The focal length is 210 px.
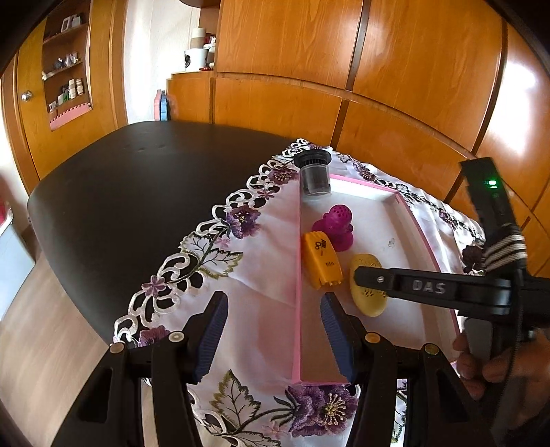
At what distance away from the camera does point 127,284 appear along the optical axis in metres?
0.188

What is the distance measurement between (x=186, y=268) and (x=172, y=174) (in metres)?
0.220

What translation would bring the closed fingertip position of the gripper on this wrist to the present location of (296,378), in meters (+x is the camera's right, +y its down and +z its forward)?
(0.018, 0.068, 0.003)

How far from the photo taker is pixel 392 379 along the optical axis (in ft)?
0.164

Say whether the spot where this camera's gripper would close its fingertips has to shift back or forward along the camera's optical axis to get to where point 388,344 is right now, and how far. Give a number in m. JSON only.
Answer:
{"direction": "back", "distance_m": 0.063}

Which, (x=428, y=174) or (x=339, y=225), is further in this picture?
(x=428, y=174)

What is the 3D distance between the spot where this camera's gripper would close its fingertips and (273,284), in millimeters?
82

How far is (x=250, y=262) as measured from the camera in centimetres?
22.8

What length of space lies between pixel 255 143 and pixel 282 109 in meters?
0.145

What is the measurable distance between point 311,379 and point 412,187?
1.641 feet

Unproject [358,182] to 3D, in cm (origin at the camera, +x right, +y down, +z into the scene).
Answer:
(14.5, -10.0, 33.1)

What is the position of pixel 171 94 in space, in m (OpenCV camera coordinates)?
(-0.390, -0.558, 0.597)

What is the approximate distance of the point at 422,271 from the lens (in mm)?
100

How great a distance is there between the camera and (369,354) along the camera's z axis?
0.067 m

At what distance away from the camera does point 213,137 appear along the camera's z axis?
1.585 feet

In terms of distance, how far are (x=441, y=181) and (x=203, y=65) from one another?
0.851 meters

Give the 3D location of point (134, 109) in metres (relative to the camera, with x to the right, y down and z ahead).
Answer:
(-1.103, -1.047, 1.171)

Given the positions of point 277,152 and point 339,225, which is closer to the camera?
point 339,225

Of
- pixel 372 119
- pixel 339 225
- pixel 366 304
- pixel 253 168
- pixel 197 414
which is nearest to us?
pixel 197 414

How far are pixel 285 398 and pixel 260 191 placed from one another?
278 millimetres

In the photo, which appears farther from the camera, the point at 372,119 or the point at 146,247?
the point at 372,119

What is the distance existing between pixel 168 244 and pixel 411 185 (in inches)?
21.66

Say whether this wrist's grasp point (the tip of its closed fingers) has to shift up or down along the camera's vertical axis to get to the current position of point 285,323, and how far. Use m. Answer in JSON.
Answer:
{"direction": "down", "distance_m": 0.041}

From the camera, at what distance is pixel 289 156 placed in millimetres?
419

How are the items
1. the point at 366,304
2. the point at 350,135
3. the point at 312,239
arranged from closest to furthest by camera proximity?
the point at 366,304
the point at 312,239
the point at 350,135

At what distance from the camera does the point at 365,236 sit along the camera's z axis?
27.5 centimetres

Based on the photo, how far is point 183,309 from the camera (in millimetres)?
181
